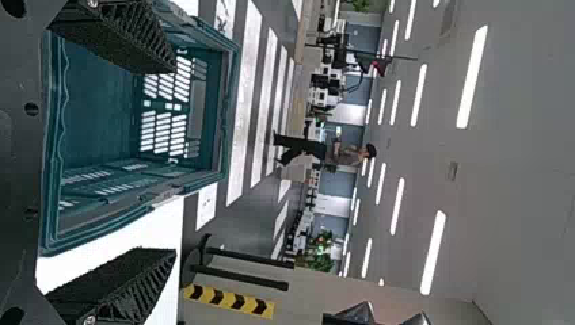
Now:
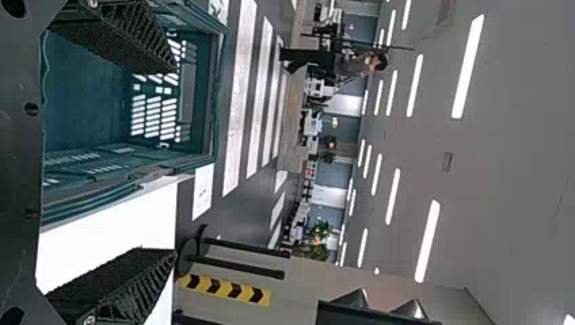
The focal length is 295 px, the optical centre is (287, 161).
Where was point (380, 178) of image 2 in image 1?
[384, 187]
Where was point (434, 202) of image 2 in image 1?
[440, 213]
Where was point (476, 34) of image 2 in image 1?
[480, 45]
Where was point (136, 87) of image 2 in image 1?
[146, 103]
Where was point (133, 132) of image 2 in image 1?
[142, 147]
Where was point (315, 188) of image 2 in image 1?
[318, 197]
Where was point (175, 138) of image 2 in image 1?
[184, 154]
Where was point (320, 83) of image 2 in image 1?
[324, 92]
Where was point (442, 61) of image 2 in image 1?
[446, 71]
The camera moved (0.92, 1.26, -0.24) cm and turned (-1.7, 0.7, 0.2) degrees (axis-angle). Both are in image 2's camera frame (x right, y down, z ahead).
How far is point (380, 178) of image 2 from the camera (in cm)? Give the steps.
Same point in image 1: (384, 187)
Lens distortion: small
Without the rotation = (384, 187) rotated by (1.7, -0.7, -0.2) degrees = (380, 178)
Disparity in x = 380 - 380 = 0 px, too small to triangulate
Depth ≈ 813.1 cm
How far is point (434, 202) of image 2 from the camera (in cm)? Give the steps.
Same point in image 1: (440, 213)
Lens distortion: small
Without the rotation = (440, 213) rotated by (1.7, -0.7, -0.2) degrees = (435, 203)
Disparity in x = 435 - 434 = 1 px, too small to triangulate
Depth ≈ 408.2 cm
